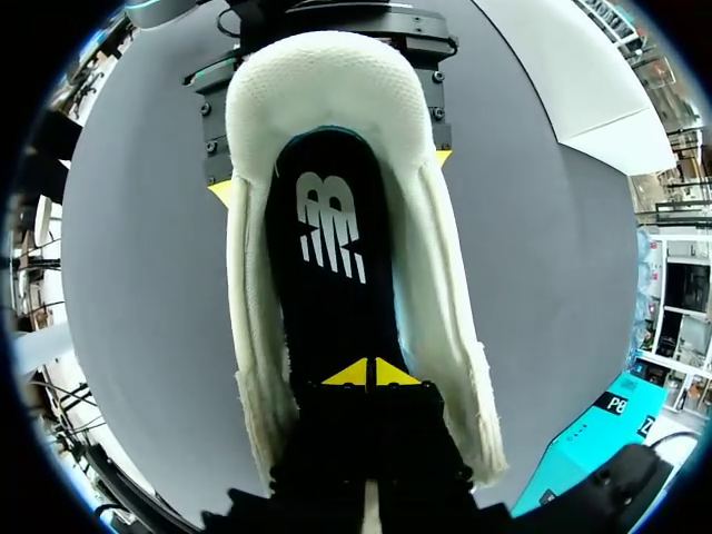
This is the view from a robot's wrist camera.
Question: How much farther from the viewer is the spot at pixel [541, 299] than the spot at pixel [176, 294]? (Unit: millimetres)
Answer: 45

Question: How much farther from the viewer is the spot at pixel [498, 330] than the spot at pixel [207, 288]? (Unit: millimetres)
Answer: 35

Question: How much farther from the viewer is the spot at pixel [515, 101] than the spot at pixel [209, 427]? (Unit: millimetres)
Answer: 22

